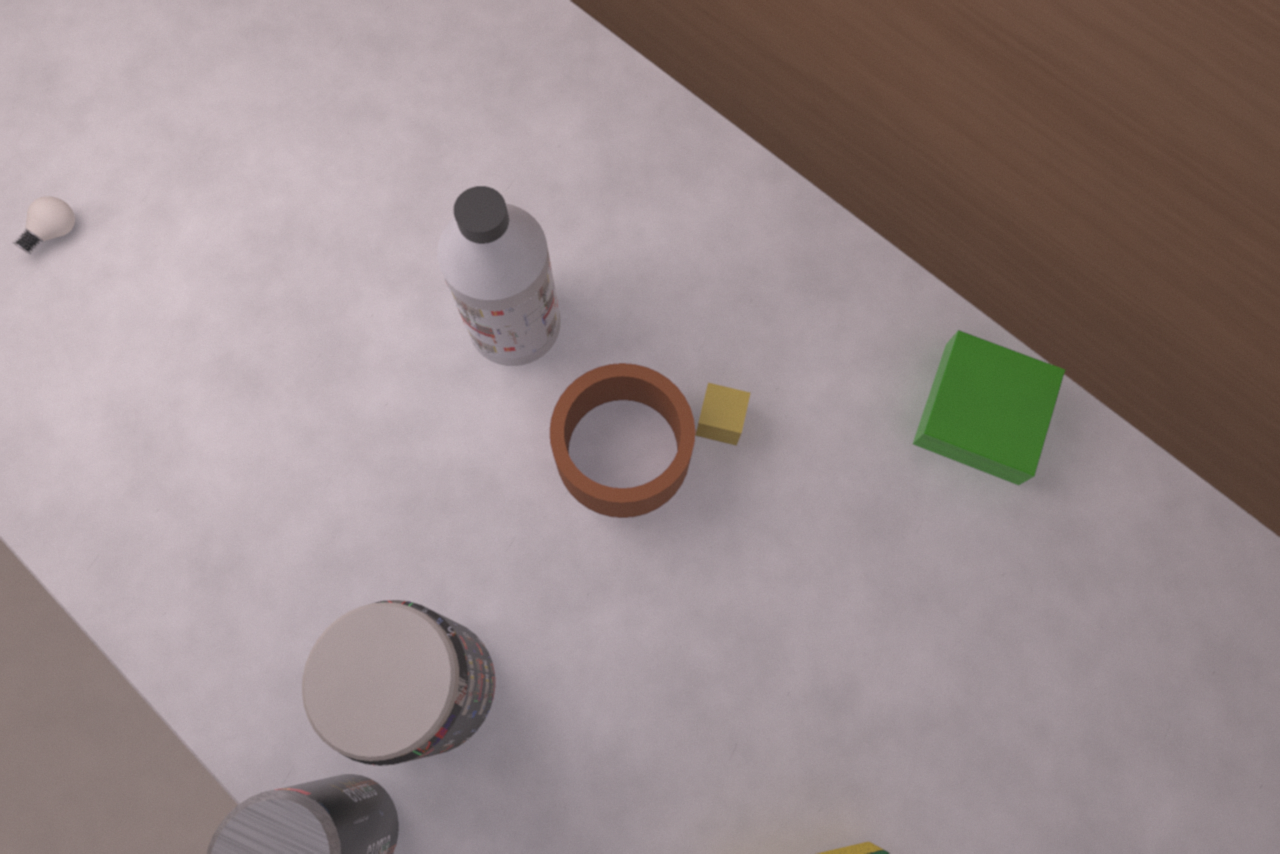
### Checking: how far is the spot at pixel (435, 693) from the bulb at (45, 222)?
47.5 centimeters

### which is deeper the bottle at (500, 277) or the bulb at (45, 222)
the bulb

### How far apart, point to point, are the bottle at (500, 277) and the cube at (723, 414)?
17.5 centimeters

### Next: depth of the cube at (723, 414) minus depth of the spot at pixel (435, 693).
14.8 centimeters

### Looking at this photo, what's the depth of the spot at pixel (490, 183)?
68.3 centimeters

